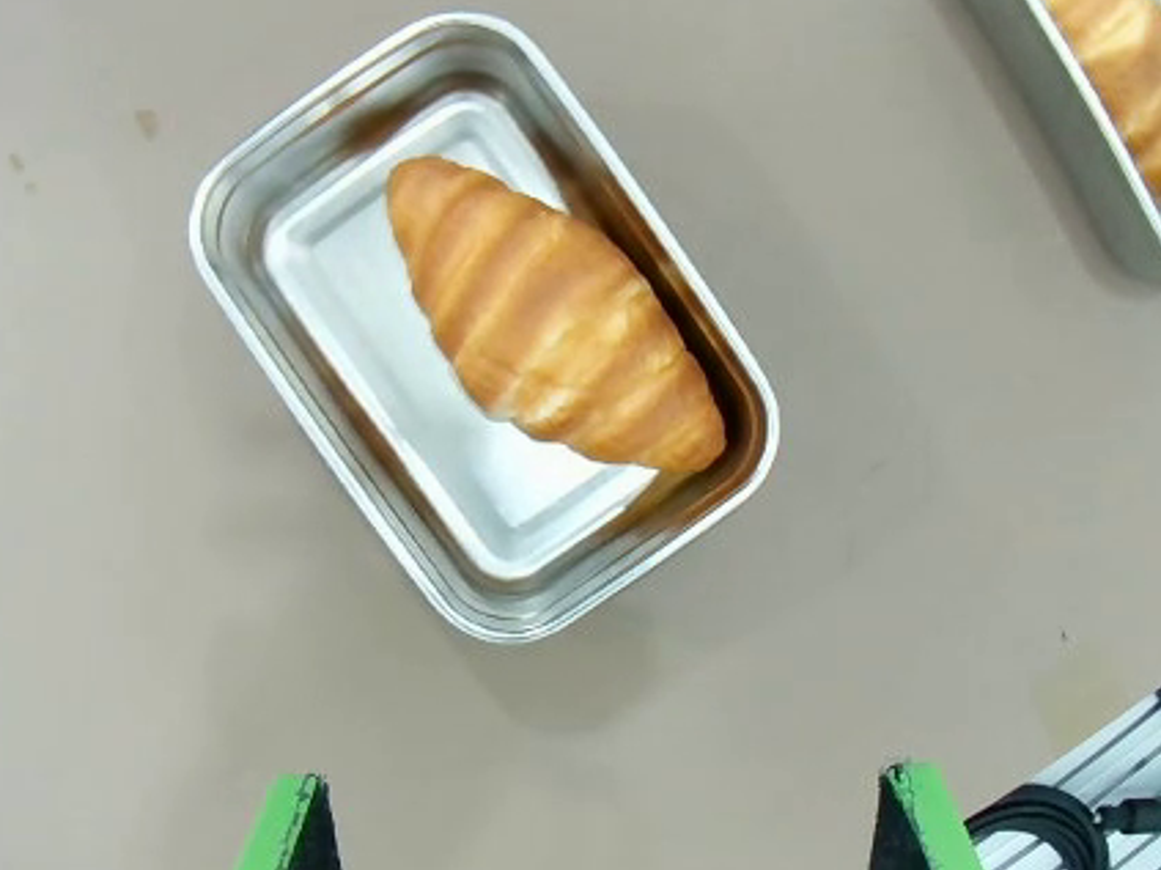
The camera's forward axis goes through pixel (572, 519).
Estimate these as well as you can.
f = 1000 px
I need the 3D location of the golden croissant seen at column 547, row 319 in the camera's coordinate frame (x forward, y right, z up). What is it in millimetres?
(310, -8, 63)
